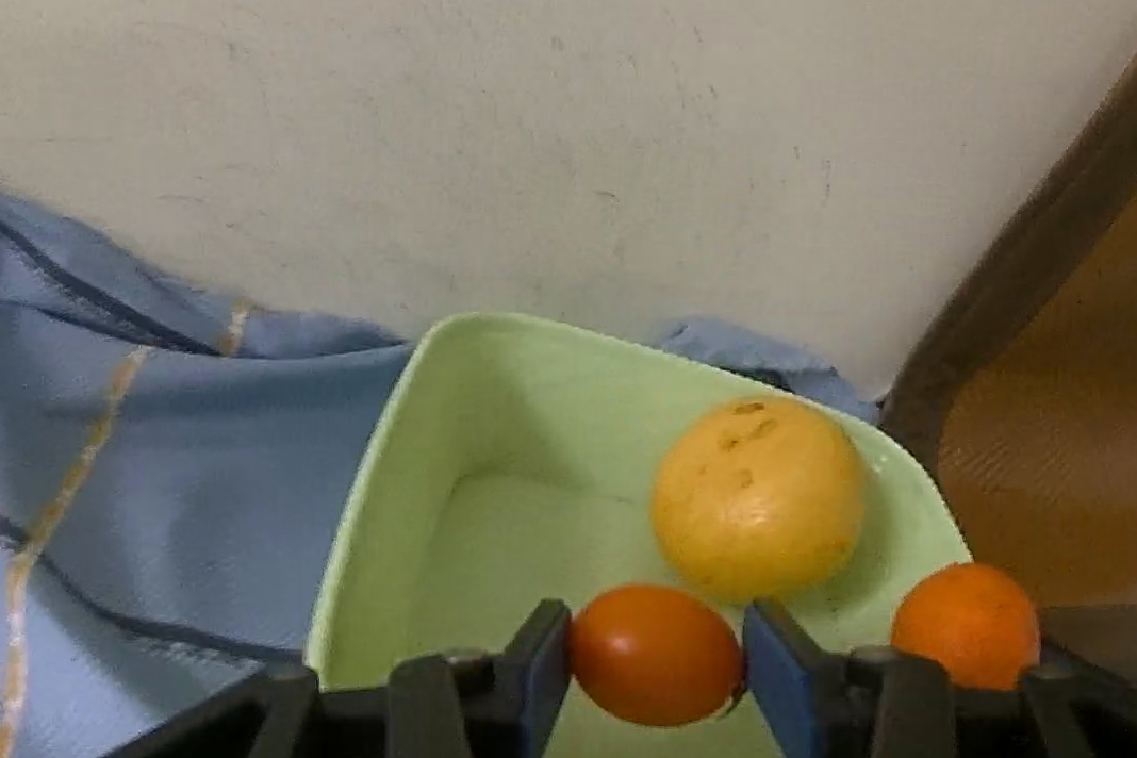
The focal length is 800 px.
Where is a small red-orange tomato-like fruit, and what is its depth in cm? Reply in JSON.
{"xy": [657, 656], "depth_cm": 13.4}
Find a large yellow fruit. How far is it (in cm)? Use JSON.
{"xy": [758, 497], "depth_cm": 21.7}
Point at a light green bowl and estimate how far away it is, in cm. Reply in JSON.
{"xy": [397, 491], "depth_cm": 18.6}
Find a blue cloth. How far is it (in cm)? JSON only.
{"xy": [14, 471], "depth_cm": 15.7}
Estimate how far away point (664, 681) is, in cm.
13.3
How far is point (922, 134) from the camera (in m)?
0.259
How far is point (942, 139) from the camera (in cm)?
26.3
